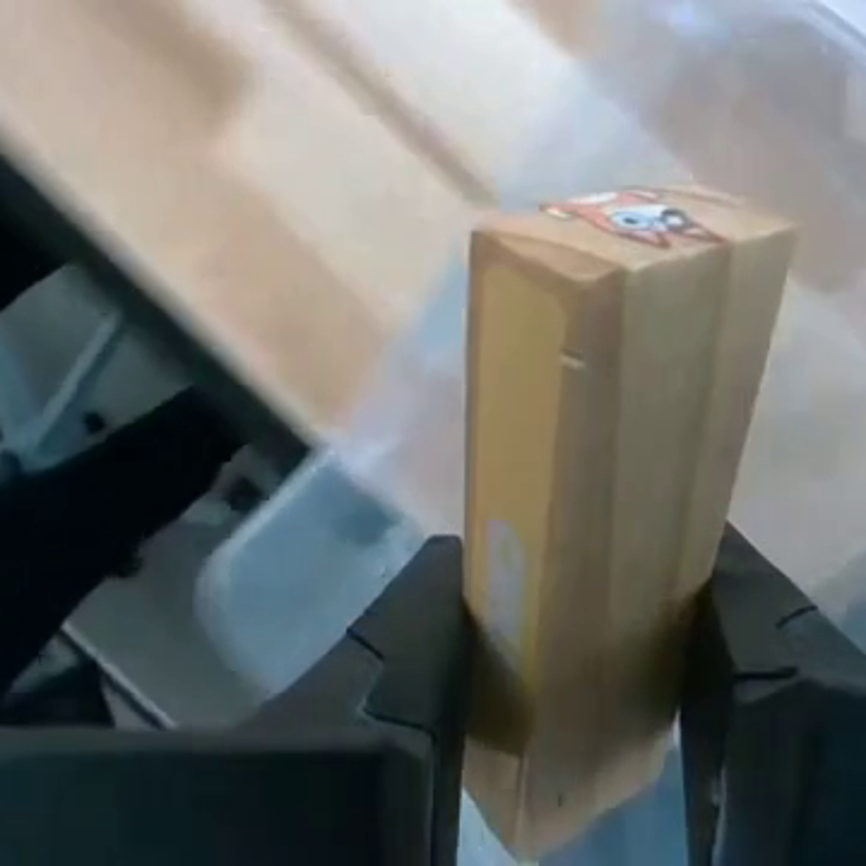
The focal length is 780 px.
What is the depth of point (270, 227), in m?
0.25
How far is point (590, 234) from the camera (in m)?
0.07
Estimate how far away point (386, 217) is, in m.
0.23
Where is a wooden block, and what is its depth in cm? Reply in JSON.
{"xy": [629, 280], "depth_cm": 6.1}
